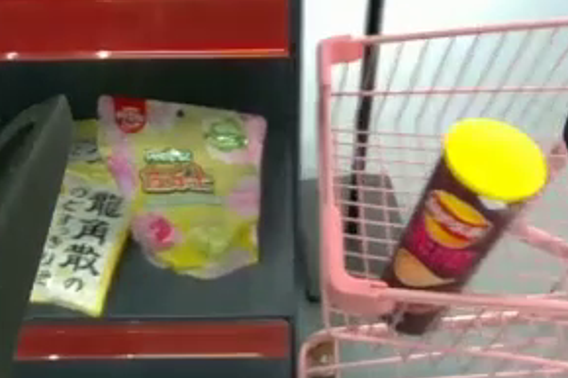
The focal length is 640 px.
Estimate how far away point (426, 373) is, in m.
1.11
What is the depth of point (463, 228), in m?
0.45
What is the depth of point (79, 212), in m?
0.74
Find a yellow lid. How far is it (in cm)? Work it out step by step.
Location: (496, 161)
Edge pixels: (444, 147), (547, 173)
Apparent size = √((547 − 444)² + (173 − 147)²) = 106 px
True size ≈ 6.8 cm
Depth = focal length × true size / apparent size = 640 × 6.8 / 106 = 41.1 cm
